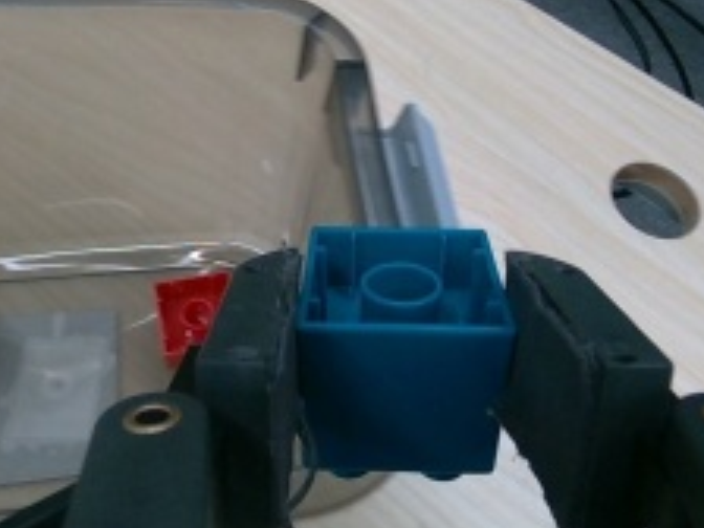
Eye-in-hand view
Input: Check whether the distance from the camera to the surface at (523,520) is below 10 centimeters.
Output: No
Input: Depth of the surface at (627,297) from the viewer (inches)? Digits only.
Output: 13.2
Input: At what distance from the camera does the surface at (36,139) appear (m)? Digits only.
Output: 0.258
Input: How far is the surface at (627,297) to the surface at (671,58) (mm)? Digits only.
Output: 1248
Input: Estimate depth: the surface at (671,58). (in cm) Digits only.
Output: 138.7
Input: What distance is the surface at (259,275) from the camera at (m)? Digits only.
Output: 0.095
